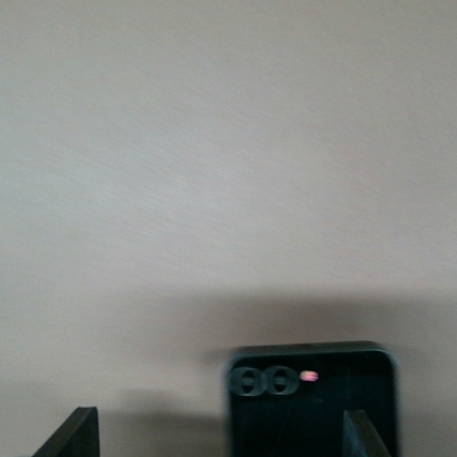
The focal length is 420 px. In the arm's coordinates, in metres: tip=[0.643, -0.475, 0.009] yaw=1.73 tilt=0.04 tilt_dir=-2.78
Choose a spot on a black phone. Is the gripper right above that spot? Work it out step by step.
Black phone: pixel (291, 393)
Where the gripper would land: (222, 418)
Error right in the image ≈ 0.027 m
Error up in the image ≈ 0.011 m
Image right, in the arm's axes = (cos(yaw), sin(yaw)) = (cos(1.73), sin(1.73)) = (-0.159, 0.987)
Image up, in the arm's axes = (-sin(yaw), cos(yaw)) = (-0.987, -0.159)
Move = error right × image right + error up × image up = 0.027 × (-0.159, 0.987) + 0.011 × (-0.987, -0.159) = (-0.015, 0.025) m
Target = tip + move = (0.643, -0.475) + (-0.015, 0.025) = (0.628, -0.450) m
Length of the move = √((-0.015)² + 0.025²) = 0.029 m
Lined up (within 0.02 m)? 0.029 ≥ 0.02, so no
